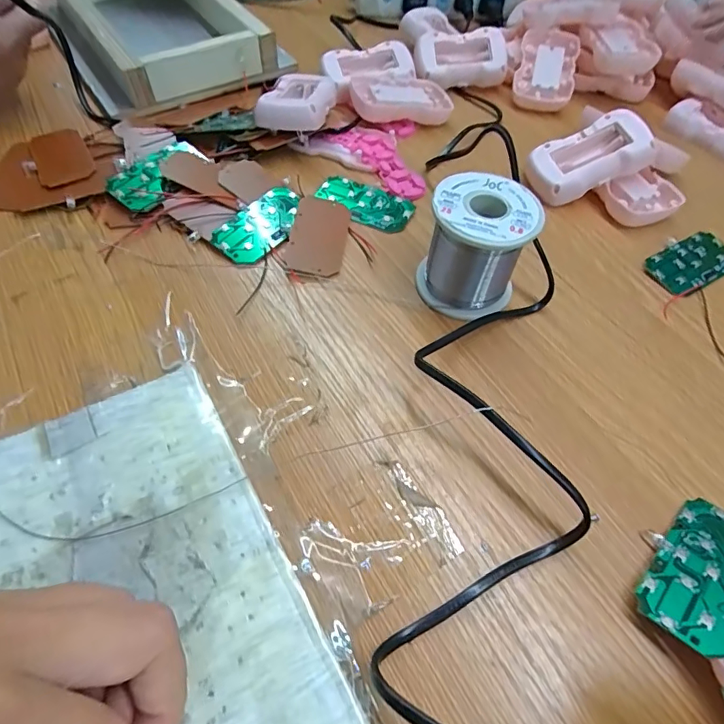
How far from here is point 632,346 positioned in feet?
0.981

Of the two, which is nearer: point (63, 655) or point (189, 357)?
point (63, 655)

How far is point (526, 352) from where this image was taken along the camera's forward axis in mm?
288

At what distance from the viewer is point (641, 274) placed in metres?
0.334

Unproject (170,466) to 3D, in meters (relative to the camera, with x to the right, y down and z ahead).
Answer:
(-0.092, 0.050, 0.230)

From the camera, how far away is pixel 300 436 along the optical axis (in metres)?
0.250

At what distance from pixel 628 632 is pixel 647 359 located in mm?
158

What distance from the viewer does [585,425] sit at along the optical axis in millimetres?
264

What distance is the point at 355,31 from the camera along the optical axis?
0.550m

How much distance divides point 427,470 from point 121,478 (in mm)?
147

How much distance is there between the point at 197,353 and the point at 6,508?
0.372 feet

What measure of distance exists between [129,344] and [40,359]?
0.159 ft

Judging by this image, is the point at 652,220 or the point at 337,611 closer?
the point at 337,611

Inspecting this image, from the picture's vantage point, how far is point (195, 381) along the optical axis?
0.858 feet

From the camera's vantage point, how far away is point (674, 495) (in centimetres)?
24.3

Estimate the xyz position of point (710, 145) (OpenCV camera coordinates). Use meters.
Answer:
(0.310, -0.192, 0.425)

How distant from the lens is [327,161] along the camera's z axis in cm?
39.6

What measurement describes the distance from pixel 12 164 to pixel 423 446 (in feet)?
1.207

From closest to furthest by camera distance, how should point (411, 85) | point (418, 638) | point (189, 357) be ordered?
point (418, 638), point (189, 357), point (411, 85)

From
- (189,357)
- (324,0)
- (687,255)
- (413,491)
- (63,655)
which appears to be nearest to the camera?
(63,655)

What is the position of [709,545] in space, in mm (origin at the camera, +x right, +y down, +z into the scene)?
(161, 85, 222)

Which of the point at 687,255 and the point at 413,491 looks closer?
the point at 413,491

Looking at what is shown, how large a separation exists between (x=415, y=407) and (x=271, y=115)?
269 mm
